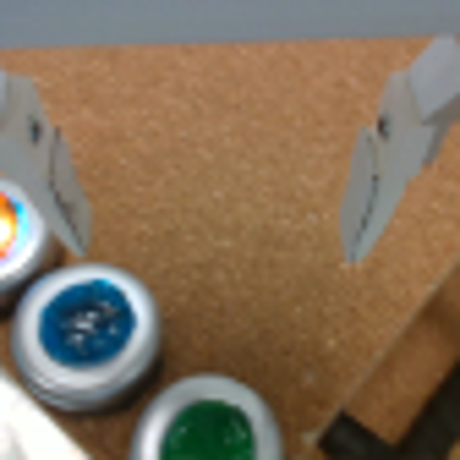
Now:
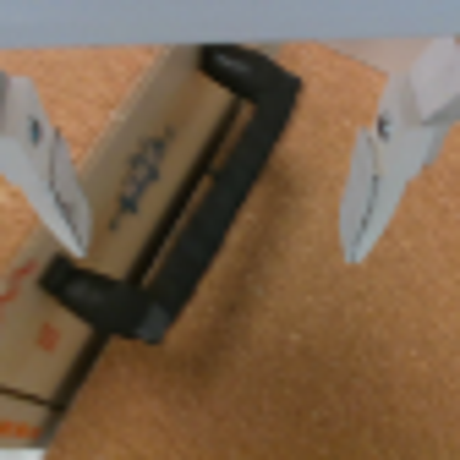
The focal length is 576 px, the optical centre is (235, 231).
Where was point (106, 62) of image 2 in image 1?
[432, 239]
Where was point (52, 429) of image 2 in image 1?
out of view
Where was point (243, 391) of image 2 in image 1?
out of view
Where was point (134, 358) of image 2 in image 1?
out of view
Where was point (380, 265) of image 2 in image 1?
out of view
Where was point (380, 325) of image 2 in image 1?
out of view
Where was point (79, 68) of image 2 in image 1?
[408, 239]
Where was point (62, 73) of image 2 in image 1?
[393, 241]
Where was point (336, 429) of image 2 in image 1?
out of view
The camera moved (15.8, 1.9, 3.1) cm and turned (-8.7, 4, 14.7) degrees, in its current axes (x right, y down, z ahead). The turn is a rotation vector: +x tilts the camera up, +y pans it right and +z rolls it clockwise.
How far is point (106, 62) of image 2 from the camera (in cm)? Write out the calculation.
Match in image 1: (432, 239)
Lens distortion: small
With the camera's turn undone = (432, 239) rotated by (8.7, -4, -14.7) degrees = (376, 108)
Parallax in x = 376 - 106 = 270 px
Pixels from centre = 376 - 235 = 141 px
Depth = (focal length * move right - pixels from centre * move ahead) / parallax = (576 * 15.8 - 141 * 3.1) / 270 = (9100.8 - 437.1) / 270 = 8663.7 / 270 = 32.1 cm
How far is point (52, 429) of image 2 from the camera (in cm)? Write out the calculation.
Match in image 1: out of view, so can't triangulate
Estimated depth ≈ 47.6 cm
